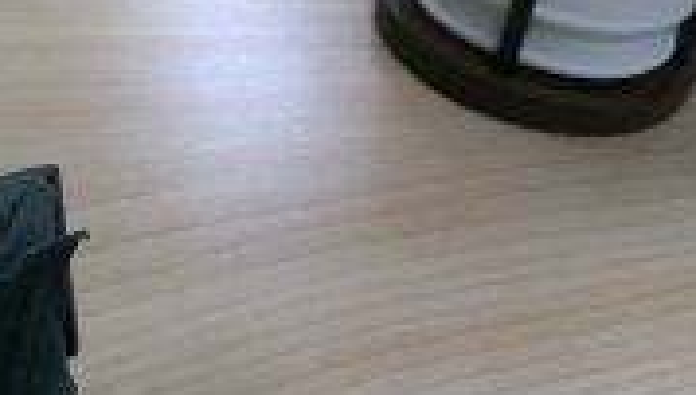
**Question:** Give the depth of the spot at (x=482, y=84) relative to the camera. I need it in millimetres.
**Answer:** 242 millimetres

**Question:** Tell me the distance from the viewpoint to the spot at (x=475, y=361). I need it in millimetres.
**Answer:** 178 millimetres

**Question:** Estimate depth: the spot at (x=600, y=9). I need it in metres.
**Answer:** 0.229 metres

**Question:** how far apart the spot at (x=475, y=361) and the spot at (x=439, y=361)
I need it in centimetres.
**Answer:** 0.8 centimetres

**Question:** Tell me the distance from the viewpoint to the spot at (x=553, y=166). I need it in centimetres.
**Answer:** 23.4 centimetres

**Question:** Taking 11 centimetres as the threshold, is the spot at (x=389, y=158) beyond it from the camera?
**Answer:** Yes

